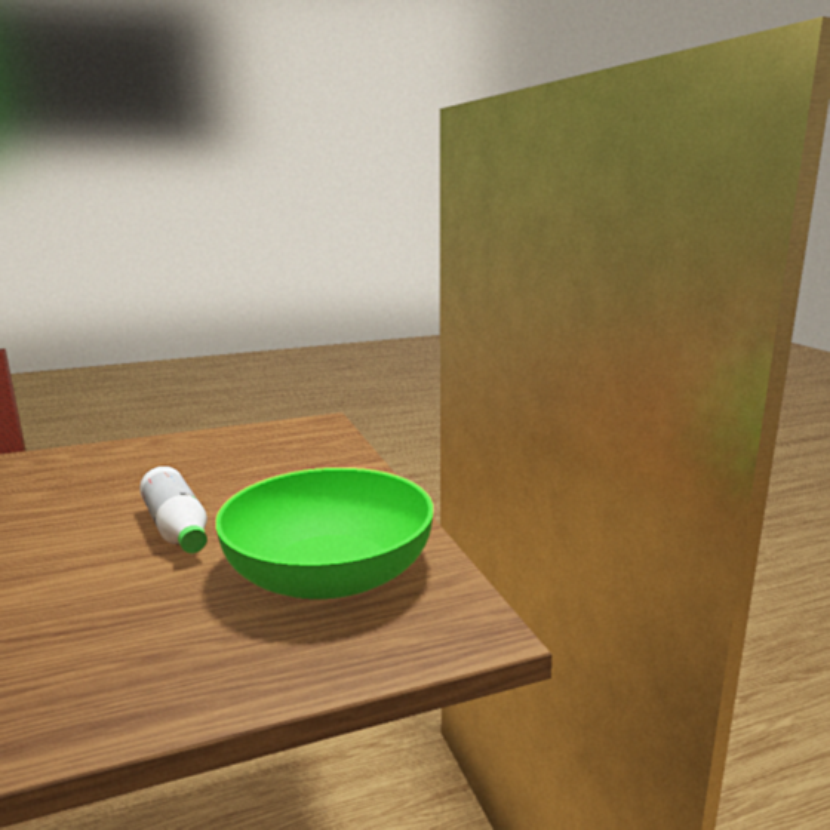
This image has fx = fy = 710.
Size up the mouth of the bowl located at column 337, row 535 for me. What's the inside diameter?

227 millimetres.

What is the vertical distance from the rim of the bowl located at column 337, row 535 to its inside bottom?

67 millimetres.

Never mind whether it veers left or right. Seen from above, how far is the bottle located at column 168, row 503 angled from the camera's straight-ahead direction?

30 deg.

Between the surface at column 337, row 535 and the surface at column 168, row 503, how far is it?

204 millimetres.

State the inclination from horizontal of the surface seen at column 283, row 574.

83 deg.

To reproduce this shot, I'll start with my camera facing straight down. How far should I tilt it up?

72 deg.

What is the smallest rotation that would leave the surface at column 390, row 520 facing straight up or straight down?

43 deg.

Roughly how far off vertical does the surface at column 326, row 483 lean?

11 deg.

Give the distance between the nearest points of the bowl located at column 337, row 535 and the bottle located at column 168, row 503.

29 millimetres.

